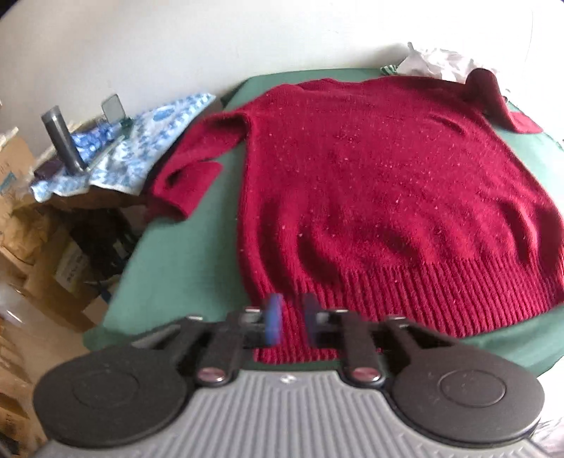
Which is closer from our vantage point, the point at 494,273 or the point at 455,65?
the point at 494,273

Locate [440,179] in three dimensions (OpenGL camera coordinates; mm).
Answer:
(177, 68, -265)

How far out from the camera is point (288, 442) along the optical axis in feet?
0.132

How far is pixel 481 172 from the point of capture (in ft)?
0.882

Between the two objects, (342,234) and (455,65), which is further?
(455,65)

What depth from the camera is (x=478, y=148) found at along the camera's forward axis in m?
0.304

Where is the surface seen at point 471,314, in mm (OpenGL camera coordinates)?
(147, -61, -167)

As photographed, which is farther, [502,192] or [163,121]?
[163,121]

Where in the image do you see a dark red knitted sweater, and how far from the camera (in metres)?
[370, 183], 0.274 metres

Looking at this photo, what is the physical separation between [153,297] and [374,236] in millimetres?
216

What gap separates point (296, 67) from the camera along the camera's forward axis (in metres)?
0.685

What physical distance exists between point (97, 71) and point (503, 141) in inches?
48.15

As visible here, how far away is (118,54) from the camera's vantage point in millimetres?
609

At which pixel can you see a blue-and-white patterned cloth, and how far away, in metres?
[140,141], 0.543 metres

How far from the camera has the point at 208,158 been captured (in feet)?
1.224

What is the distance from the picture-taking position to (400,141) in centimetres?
32.3

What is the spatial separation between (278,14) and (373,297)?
78.9cm

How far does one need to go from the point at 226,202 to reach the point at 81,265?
3.988ft

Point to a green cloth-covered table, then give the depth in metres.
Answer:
[197,247], 0.262 metres

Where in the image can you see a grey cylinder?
(63,141)

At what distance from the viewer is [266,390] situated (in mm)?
56
